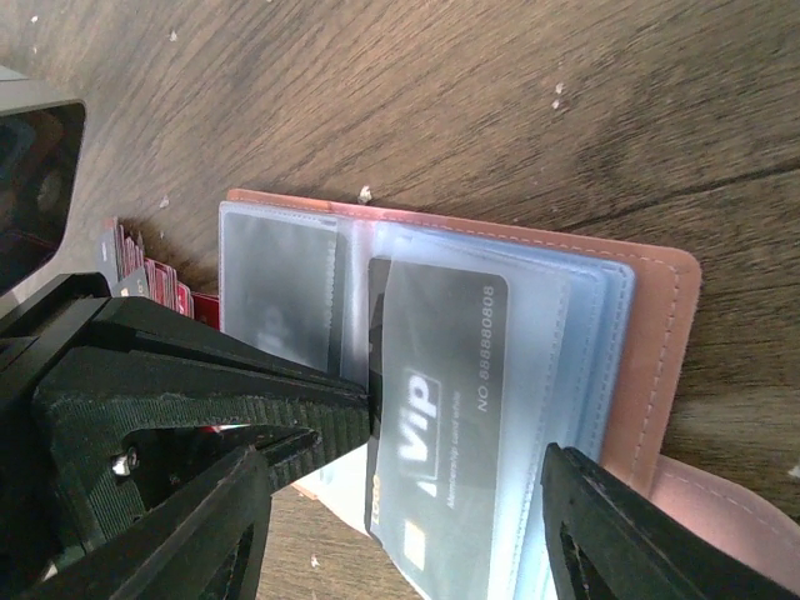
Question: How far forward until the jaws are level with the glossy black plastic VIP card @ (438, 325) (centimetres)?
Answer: Estimated 3.3 centimetres.

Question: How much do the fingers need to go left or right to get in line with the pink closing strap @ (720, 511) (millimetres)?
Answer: About 59 millimetres to the right.

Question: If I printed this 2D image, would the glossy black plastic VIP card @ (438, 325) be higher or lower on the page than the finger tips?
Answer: In the 2D image, the glossy black plastic VIP card @ (438, 325) appears higher than the finger tips.

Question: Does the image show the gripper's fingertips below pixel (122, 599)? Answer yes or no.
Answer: No.

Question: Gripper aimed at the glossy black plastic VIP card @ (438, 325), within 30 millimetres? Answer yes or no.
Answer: yes

